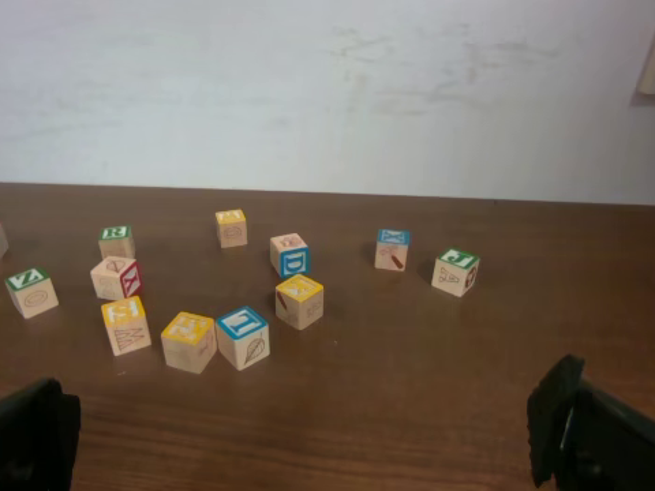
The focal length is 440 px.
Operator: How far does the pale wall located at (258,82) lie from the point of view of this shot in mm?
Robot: 567 mm
